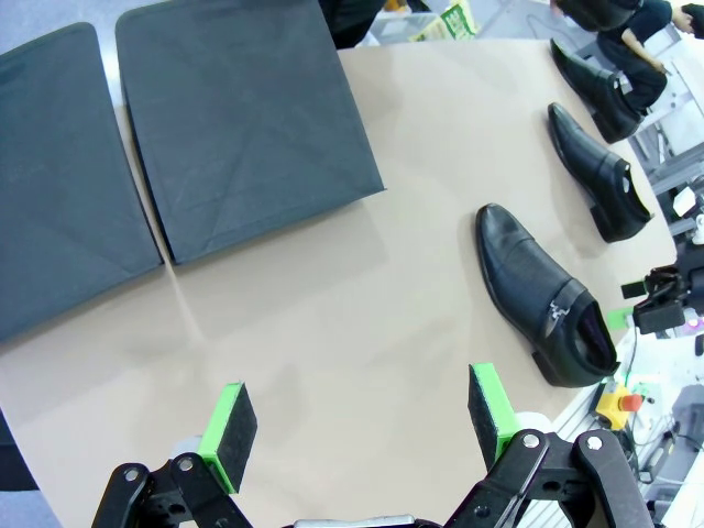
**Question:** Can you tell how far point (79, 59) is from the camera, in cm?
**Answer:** 25.8 centimeters

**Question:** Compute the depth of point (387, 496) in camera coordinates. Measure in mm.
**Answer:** 381 millimeters

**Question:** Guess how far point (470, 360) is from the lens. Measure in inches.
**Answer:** 18.0 inches

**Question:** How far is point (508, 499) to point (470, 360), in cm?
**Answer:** 40.2 centimeters

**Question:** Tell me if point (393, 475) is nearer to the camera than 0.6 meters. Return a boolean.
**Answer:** true

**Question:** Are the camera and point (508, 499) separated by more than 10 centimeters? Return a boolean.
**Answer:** false

